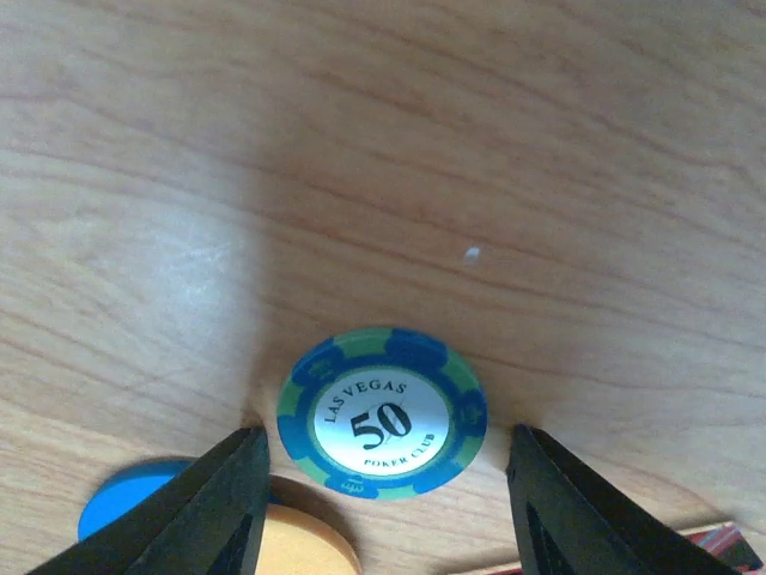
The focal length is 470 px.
The gripper should point straight at the orange disc at pixel x=305, y=542. How far must it move in each in-plane direction? Give it in cm. left by 1.7 cm; down by 1.8 cm
Self-check: in my camera frame, up or down to aim at the blue-and-green poker chip at pixel x=383, y=413? up
The gripper needs to line up with the blue-and-green poker chip at pixel x=383, y=413; what side-to-side move does that take? Give it in cm. left by 0.1 cm
